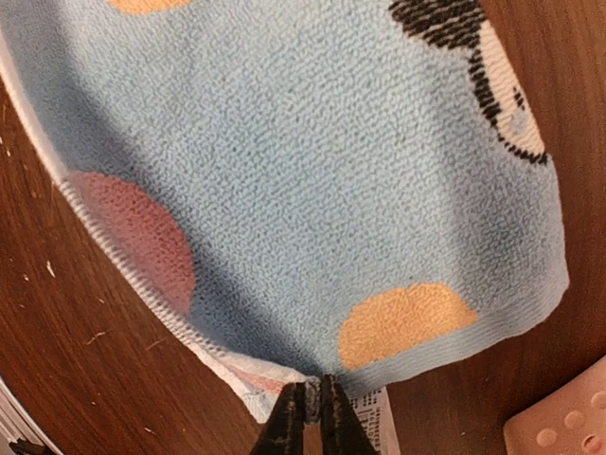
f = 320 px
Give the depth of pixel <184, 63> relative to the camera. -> 0.071 m
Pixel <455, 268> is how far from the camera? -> 0.087 m
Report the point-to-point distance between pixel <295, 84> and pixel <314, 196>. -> 0.029 m
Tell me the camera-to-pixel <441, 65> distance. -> 0.069 m
